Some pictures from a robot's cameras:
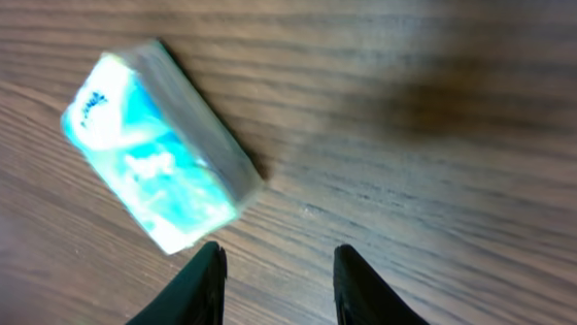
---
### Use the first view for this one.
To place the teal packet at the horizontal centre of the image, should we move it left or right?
right

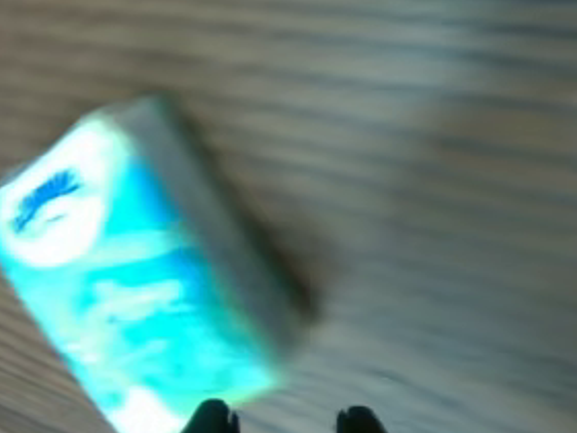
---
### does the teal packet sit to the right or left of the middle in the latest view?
left

